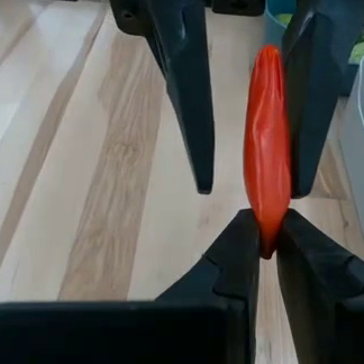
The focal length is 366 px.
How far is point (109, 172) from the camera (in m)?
0.308
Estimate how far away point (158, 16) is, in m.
0.099
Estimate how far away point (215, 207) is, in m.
0.299
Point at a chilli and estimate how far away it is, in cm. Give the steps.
Position in the image: (267, 227)
Endpoints: (263, 47), (270, 257)
Size in the image = √((270 - 263)² + (257 - 47)²) = 210 px
Actual size ≈ 5.8 cm
Depth = focal length × actual size / size in the image = 366 × 5.8 / 210 = 10.1 cm
